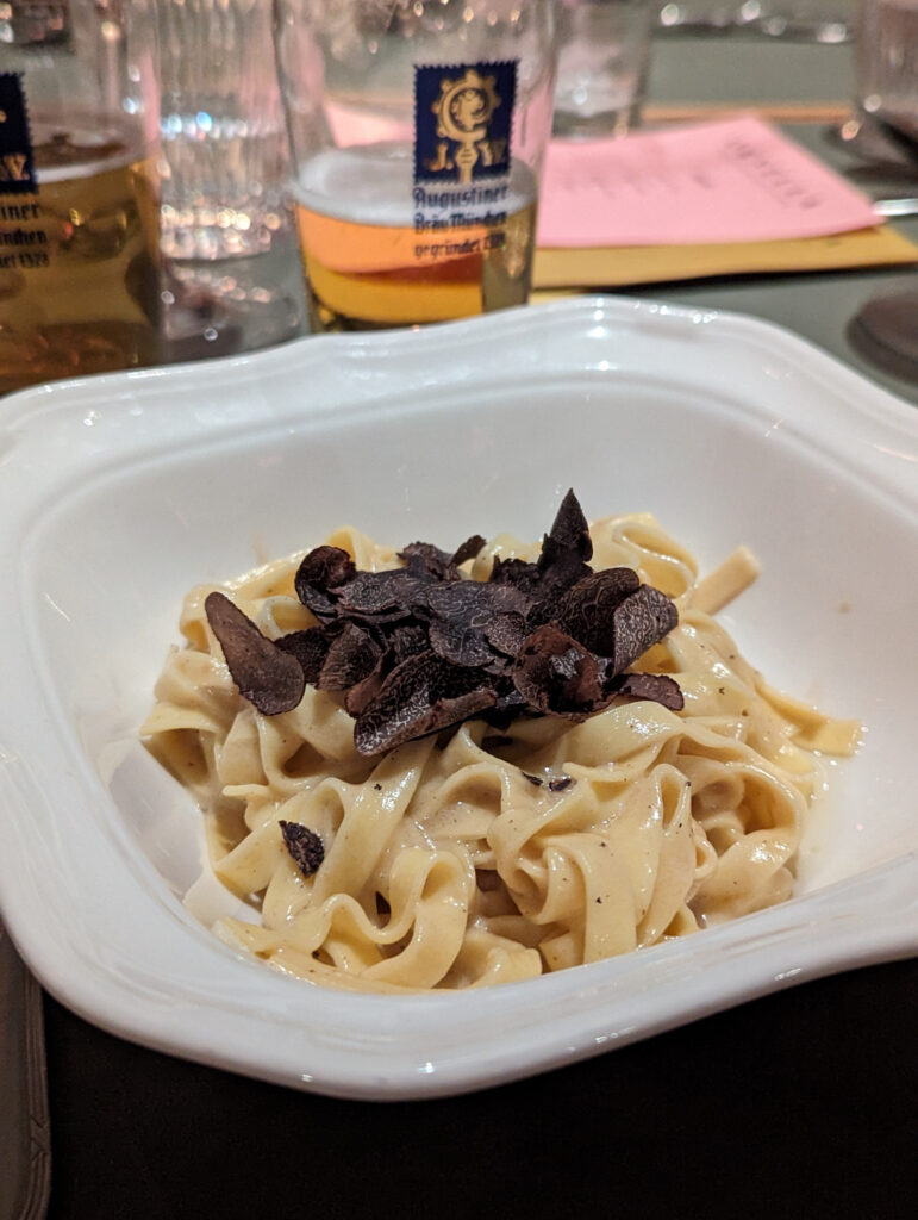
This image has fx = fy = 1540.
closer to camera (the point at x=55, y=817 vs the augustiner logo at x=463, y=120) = point at x=55, y=817
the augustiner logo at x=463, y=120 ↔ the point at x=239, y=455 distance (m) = 0.105
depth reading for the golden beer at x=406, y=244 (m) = 0.414
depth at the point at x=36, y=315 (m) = 0.398
